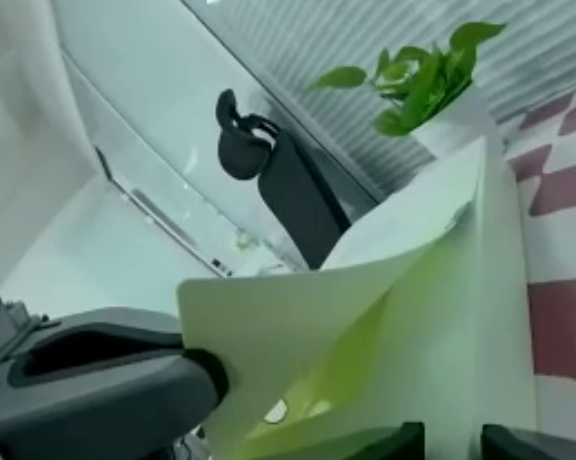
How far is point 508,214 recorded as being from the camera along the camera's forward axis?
0.208m

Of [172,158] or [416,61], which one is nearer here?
[416,61]

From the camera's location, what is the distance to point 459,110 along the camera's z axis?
0.343 m

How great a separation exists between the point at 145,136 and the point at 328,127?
132.0cm

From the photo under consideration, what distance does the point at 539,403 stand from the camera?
11.6 cm

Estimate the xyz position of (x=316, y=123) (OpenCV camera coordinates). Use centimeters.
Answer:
(6.3, -27.3, 87.5)

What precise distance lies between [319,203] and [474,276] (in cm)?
60.6

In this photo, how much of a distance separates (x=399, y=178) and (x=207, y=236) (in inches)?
76.03

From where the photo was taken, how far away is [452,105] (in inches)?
13.44

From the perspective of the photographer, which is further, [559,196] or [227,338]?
[559,196]

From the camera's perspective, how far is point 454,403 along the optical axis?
11.0cm

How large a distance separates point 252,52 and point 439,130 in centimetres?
64.0

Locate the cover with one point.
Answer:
(381, 303)

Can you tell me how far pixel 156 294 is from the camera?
3634mm

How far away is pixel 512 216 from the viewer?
214 millimetres

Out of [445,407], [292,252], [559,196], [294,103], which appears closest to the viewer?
[445,407]

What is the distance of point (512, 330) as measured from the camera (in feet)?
0.430

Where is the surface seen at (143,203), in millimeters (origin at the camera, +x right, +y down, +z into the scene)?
(-1494, -277, 3717)
